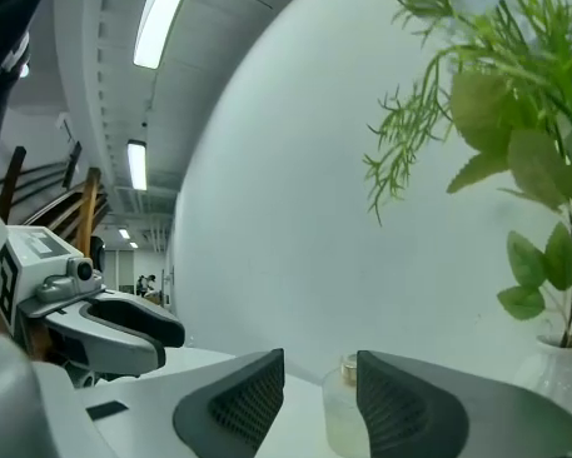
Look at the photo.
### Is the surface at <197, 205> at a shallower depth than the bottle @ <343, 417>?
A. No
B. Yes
A

